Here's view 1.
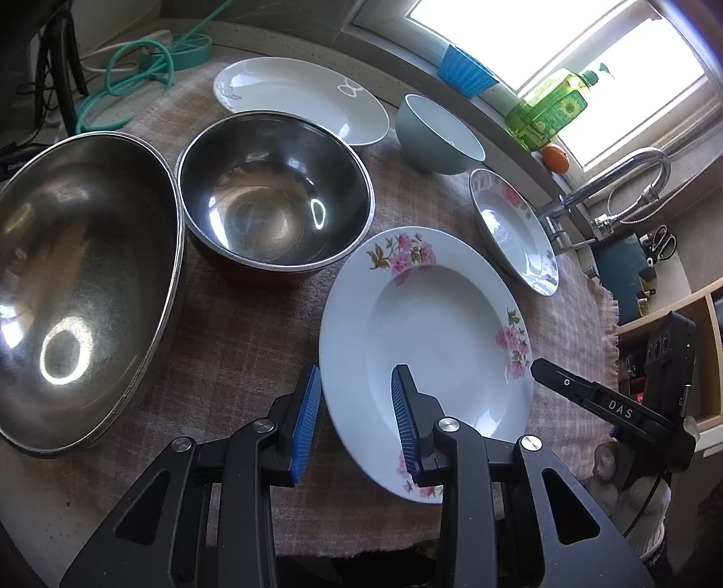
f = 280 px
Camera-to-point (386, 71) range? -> 34.2 cm
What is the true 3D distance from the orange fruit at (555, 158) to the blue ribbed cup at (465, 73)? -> 28.8 cm
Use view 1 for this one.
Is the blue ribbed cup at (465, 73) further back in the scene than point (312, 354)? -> yes
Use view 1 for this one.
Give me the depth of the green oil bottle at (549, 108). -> 32.6 cm
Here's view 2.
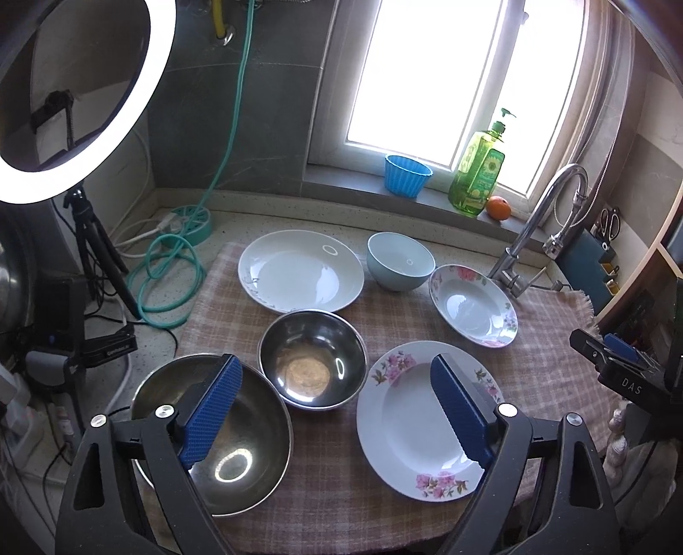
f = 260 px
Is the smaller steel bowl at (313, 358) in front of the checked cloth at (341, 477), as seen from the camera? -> no
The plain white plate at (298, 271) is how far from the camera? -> 40.3 cm
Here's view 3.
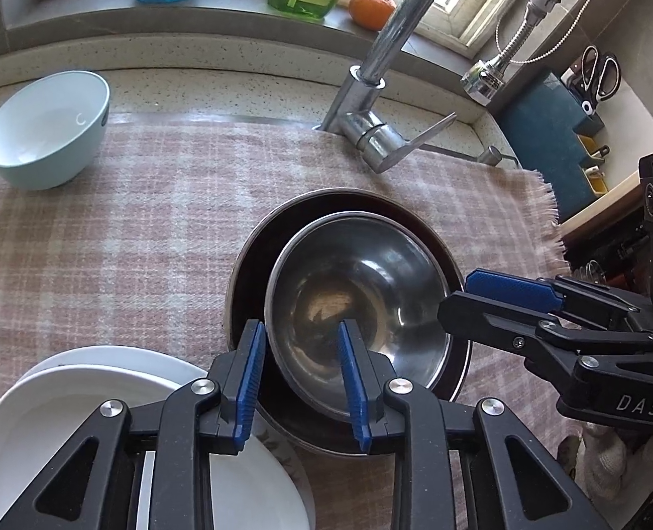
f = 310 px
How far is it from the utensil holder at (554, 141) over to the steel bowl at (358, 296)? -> 48.5 cm
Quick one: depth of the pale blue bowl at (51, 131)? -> 15.7 cm
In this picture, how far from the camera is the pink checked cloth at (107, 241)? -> 17.4 cm
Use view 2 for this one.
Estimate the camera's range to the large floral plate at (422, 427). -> 25.9 cm
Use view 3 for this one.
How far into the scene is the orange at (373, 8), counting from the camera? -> 30.8 cm
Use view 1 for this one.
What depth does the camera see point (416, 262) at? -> 19.9 cm
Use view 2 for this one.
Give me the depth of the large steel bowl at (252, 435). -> 19.6 cm
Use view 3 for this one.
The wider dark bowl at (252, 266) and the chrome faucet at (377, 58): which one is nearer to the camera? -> the wider dark bowl
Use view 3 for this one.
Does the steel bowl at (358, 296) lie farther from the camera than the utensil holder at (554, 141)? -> no
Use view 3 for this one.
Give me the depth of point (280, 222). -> 14.9 cm
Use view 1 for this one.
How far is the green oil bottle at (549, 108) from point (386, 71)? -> 30.9 cm
